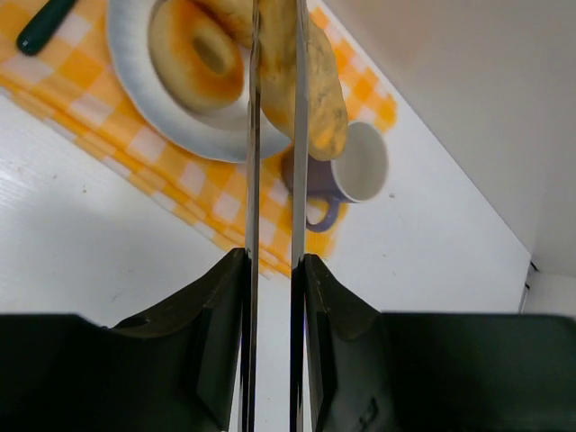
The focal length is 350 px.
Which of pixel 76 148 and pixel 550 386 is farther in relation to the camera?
pixel 76 148

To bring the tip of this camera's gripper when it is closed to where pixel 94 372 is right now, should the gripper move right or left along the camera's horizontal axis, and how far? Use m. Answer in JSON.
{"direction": "left", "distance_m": 0.016}

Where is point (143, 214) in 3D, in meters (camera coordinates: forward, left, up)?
(0.329, 0.135, 0.004)

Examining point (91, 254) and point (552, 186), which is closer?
point (91, 254)

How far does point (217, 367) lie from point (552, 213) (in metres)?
0.768

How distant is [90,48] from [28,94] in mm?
64

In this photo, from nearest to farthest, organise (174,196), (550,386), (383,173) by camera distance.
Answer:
(550,386), (174,196), (383,173)

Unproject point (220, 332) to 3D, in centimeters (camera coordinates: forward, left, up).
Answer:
(9.1, 1.8, -2.9)

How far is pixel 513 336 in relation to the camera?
0.107 feet

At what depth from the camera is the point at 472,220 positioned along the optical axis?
0.673 m

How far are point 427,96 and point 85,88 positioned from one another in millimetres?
450

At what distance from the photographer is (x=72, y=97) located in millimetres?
279

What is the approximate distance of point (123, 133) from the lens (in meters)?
0.296

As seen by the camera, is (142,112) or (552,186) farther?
(552,186)

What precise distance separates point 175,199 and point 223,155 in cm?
6.1

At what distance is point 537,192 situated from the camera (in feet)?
2.029

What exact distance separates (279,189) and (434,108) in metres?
0.302

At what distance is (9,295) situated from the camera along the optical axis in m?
0.272

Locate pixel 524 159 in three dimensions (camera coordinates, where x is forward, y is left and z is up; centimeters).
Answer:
(56.0, -37.8, 9.5)

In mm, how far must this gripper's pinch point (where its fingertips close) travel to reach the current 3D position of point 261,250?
240

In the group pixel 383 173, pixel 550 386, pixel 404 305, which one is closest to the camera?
pixel 550 386

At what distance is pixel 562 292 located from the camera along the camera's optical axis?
851mm

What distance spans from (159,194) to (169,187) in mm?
13

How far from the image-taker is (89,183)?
11.91 inches

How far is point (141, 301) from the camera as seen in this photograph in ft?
1.082

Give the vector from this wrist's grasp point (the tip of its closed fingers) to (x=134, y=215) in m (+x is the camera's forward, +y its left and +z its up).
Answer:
(0.175, 0.135, 0.020)

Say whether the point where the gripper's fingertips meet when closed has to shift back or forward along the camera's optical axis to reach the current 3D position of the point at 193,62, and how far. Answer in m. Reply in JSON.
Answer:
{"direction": "forward", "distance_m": 0.147}
